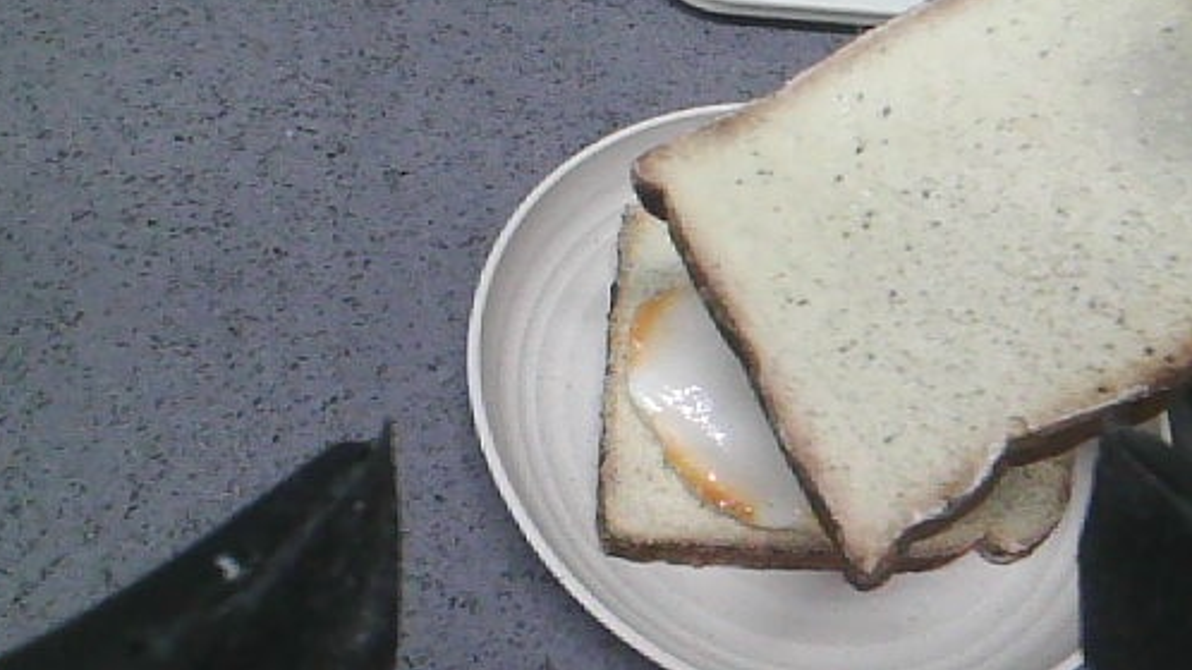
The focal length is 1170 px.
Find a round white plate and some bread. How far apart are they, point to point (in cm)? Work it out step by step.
Round white plate: pixel (944, 647), depth ~ 30.0 cm
Bread: pixel (961, 247), depth ~ 24.0 cm
Gap in the image plane ~ 10.3 cm
Depth gap = 30.0 - 24.0 = 6.0 cm
Distance = sqrt(gap in the image plane**2 + depth gap**2) = sqrt(10.3**2 + 6.0**2) = 11.9 cm
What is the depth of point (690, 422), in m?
0.304
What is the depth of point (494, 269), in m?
0.320
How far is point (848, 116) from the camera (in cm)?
25.0
